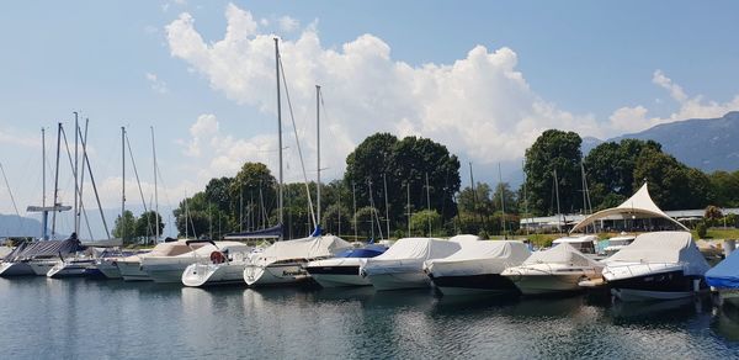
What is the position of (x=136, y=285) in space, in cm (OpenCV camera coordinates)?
(-2002, 903, 5534)

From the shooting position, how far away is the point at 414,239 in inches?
1778

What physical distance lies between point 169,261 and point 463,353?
3753 cm

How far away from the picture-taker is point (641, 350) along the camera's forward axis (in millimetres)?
23578

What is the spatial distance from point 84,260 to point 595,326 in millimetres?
54437

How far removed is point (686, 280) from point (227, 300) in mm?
27434

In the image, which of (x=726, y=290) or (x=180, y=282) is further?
(x=180, y=282)

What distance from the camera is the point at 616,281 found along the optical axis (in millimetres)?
32750

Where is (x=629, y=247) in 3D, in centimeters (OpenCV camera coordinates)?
(1465, 377, 3628)

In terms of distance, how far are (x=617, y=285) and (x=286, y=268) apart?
80.4 ft

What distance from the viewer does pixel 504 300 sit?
36938mm

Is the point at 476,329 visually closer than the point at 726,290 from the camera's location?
Yes

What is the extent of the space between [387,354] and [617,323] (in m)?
11.2

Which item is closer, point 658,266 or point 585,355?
point 585,355

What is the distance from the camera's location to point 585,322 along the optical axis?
29.3 meters

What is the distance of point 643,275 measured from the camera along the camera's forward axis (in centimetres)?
3250

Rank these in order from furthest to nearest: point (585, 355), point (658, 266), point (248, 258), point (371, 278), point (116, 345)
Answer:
point (248, 258) > point (371, 278) > point (658, 266) > point (116, 345) > point (585, 355)

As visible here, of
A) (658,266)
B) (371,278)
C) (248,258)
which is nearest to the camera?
(658,266)

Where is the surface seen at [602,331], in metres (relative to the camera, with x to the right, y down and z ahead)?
(9.85, 6.36, 27.22)

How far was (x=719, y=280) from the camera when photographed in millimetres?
28312

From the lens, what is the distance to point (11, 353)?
27172mm

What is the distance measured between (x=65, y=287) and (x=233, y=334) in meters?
32.7

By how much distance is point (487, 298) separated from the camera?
3784 centimetres
